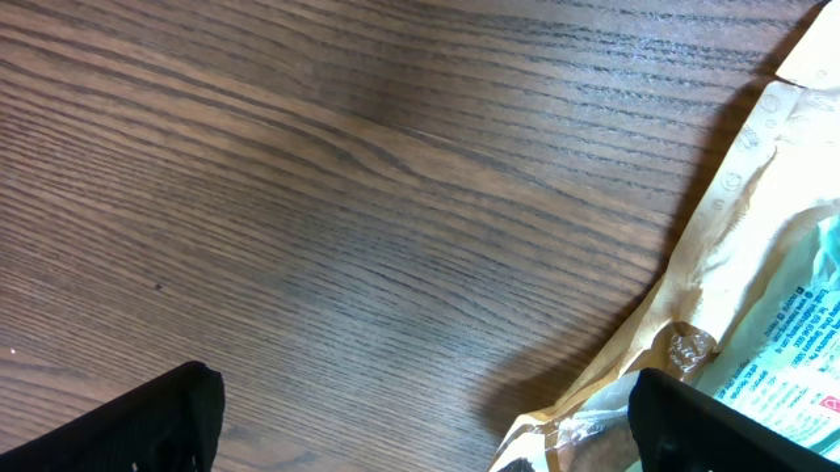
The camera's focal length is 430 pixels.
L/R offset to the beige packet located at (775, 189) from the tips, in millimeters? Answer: Close to 107 millimeters to the right.
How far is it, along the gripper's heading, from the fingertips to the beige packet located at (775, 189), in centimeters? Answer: Estimated 5.0 centimeters.
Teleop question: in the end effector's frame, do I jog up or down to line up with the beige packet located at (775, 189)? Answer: Shift up.
